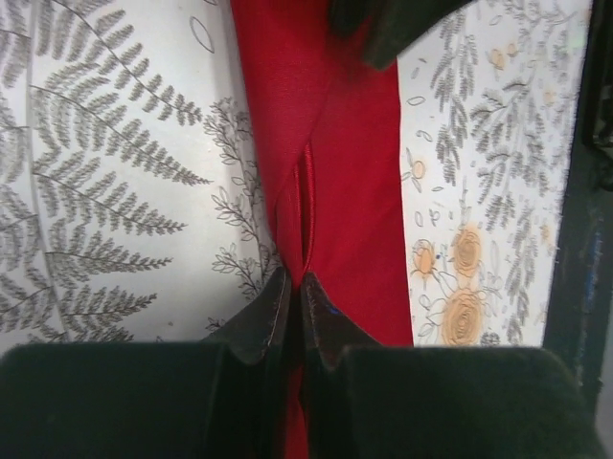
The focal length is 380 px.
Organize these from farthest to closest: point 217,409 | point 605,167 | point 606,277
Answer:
point 606,277 > point 605,167 > point 217,409

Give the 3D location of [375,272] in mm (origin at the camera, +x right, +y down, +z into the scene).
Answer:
(36, 18, 175)

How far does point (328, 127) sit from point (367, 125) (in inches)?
0.88

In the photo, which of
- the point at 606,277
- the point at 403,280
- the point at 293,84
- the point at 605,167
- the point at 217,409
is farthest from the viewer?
the point at 606,277

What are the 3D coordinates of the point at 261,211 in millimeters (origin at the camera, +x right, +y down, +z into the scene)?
(-14, -8, 146)

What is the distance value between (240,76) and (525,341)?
26.4 centimetres

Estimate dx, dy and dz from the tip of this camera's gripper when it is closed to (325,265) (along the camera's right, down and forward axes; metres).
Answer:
(0.012, -0.004, 0.009)

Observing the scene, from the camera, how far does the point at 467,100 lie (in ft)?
0.701

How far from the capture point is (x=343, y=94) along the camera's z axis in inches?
6.25

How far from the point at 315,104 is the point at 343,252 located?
6.3 cm

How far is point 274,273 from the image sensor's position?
13.6 centimetres

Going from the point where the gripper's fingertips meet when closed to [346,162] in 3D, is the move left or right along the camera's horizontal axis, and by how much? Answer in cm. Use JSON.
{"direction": "right", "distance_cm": 2.2}

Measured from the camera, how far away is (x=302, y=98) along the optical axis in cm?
14.0

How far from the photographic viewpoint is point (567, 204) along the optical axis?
0.292 meters

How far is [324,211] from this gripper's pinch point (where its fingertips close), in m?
0.030

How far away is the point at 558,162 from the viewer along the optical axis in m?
0.279

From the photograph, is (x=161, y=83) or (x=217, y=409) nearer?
(x=217, y=409)

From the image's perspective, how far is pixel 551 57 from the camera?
0.263 metres

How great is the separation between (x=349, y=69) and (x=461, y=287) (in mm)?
141

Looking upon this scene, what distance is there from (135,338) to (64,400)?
0.336 feet

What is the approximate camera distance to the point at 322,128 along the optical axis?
0.154 metres

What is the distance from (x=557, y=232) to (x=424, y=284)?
0.518 feet

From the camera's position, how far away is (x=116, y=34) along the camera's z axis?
0.377ft

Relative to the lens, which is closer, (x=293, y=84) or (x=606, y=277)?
(x=293, y=84)

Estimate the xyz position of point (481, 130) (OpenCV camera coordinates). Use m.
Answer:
(0.108, -0.061, 0.222)

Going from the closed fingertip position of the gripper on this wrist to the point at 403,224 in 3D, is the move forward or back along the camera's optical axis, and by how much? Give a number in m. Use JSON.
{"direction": "forward", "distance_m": 0.041}
